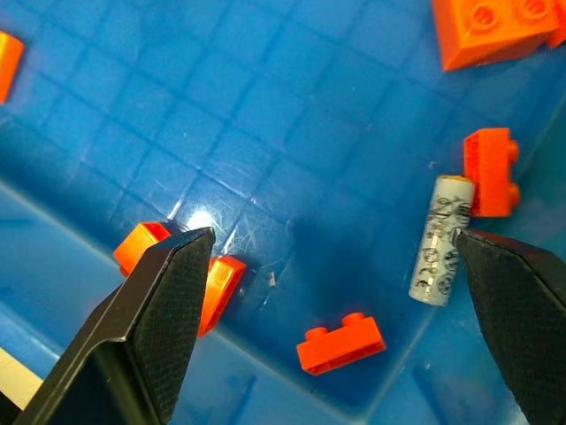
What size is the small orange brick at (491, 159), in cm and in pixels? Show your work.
Physical span ~ 3.2 cm
Edges: (491, 127), (491, 217)
Span in the image = 217 - 127 = 90 px
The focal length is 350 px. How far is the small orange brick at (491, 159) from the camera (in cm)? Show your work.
Distance = focal length * physical span / span in the image = 350 * 3.2 / 90 = 12.4 cm
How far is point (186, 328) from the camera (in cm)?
7.9
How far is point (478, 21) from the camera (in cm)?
11.9
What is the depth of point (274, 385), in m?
0.14
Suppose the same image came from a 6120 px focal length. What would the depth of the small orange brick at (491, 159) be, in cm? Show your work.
Distance = focal length * physical span / span in the image = 6120 * 3.2 / 90 = 217.6 cm
